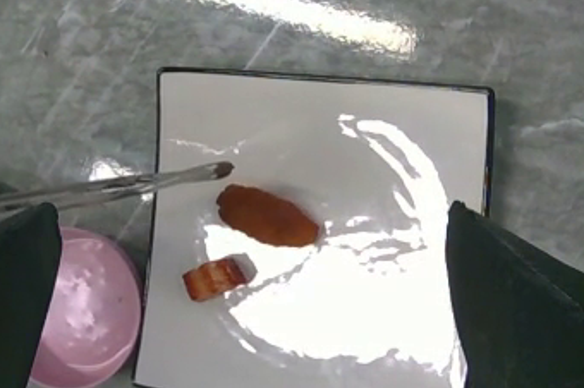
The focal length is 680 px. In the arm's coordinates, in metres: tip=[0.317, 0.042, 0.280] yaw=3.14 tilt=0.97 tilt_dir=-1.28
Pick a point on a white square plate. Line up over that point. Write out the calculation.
White square plate: at (337, 342)
Going straight down, the gripper lands at: (443, 182)
Gap right in the image ≈ -0.064 m
Gap up in the image ≈ -0.097 m
Image right, in the arm's axes = (cos(yaw), sin(yaw)) = (cos(3.14), sin(3.14)) = (-1.000, 0.002)
Image up, in the arm's axes = (-sin(yaw), cos(yaw)) = (-0.002, -1.000)
Move = gap right * image right + gap up * image up = -0.064 * (-1.000, 0.002) + (-0.097) * (-0.002, -1.000) = (0.064, 0.097) m
New position = tip + move = (0.317, 0.042) + (0.064, 0.097) = (0.381, 0.139) m
Length of the move = sqrt(0.064^2 + 0.097^2) = 0.116 m
Lined up already (within 0.02 m)? 0.116 >= 0.02, so no
